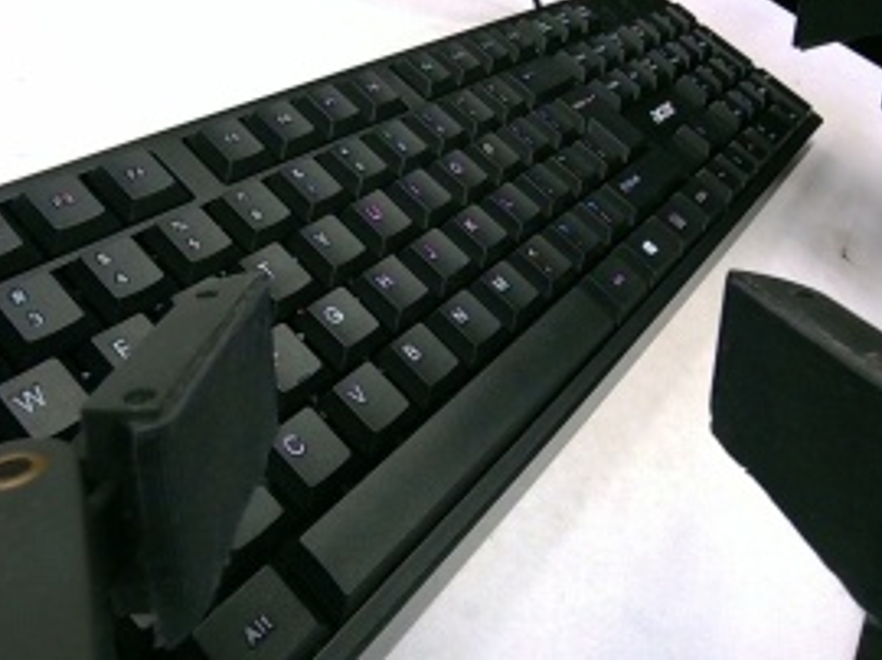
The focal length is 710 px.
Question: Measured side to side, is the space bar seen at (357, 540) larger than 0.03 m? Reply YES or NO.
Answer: NO

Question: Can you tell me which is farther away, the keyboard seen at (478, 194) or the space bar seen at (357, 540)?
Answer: the keyboard

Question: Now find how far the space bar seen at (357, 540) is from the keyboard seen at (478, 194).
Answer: 11.6 cm

